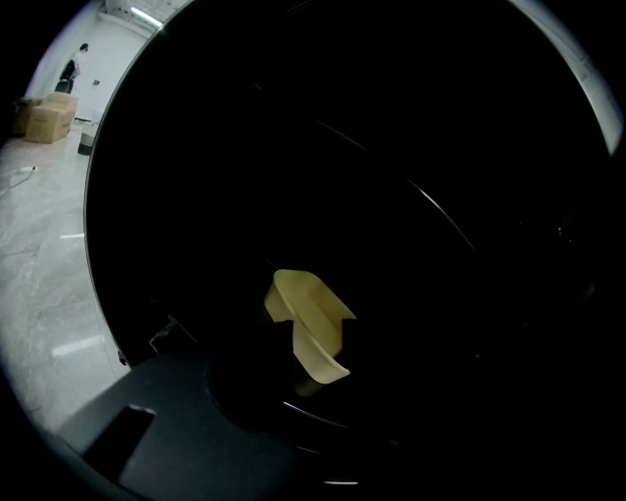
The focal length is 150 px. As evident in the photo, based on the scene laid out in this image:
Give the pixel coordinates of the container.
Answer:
(308,323)

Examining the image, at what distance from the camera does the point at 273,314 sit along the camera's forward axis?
0.176 meters

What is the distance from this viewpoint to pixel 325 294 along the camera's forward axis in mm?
247

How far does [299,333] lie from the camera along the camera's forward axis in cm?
14.9

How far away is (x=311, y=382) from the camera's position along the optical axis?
0.138 metres

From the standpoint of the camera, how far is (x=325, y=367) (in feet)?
0.421

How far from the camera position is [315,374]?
13.4cm
